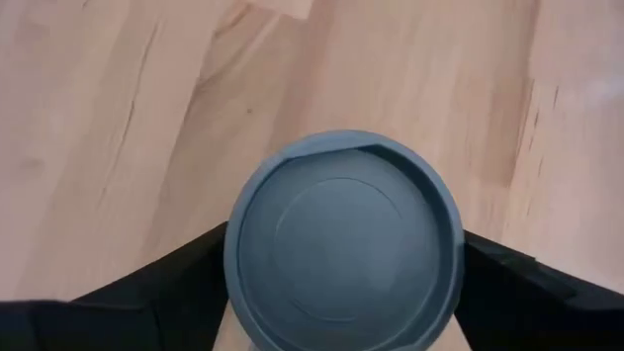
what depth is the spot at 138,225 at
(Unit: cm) 15.2
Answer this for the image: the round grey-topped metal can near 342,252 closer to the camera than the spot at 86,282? yes
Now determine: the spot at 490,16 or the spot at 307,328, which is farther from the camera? spot at 490,16
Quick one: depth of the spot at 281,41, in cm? 17.6
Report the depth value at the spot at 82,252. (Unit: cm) 14.6
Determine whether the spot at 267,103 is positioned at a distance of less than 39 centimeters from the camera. yes
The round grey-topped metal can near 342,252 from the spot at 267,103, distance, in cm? 10.7
